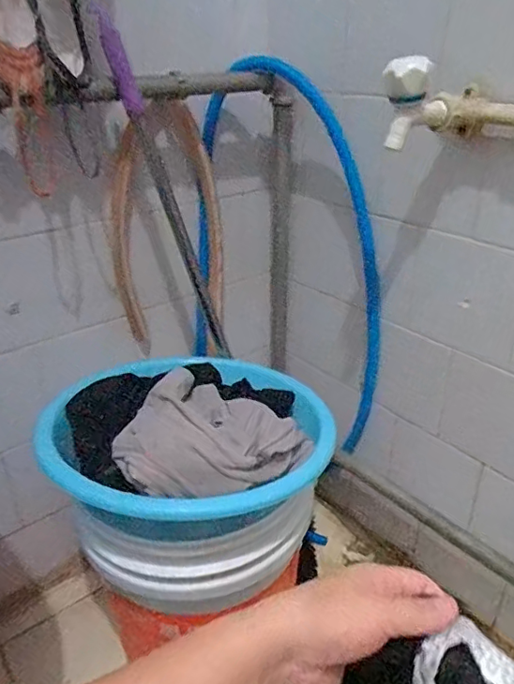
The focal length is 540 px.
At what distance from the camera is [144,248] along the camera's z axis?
795mm

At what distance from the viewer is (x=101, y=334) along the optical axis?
2.654ft

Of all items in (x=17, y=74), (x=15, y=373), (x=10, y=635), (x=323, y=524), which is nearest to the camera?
(x=17, y=74)

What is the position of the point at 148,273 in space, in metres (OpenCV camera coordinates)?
(-0.166, -0.105, 0.820)

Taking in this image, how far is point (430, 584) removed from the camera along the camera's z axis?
0.350 meters

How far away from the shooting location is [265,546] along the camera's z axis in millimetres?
593

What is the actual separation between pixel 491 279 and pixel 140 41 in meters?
0.513

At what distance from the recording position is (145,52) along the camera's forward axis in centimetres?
66.1

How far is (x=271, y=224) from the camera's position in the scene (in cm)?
89.1

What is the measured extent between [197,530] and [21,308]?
1.303 feet

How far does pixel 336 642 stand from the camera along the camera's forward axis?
11.88 inches

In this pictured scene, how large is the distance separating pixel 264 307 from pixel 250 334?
0.184ft

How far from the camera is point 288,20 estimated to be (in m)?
0.749

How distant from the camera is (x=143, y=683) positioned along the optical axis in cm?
28.9

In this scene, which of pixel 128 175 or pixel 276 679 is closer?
pixel 276 679

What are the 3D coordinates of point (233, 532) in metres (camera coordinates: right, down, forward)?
(-0.025, 0.197, 0.554)

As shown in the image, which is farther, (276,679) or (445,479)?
(445,479)

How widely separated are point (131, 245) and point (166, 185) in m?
0.099

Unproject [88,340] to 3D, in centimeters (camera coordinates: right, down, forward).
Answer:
(-25.1, -0.2, 80.0)

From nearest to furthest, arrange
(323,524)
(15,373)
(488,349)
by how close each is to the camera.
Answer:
(488,349) < (15,373) < (323,524)

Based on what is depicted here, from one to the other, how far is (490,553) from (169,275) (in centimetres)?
62.0

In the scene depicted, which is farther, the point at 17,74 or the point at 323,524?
the point at 323,524

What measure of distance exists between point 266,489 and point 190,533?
9.4cm
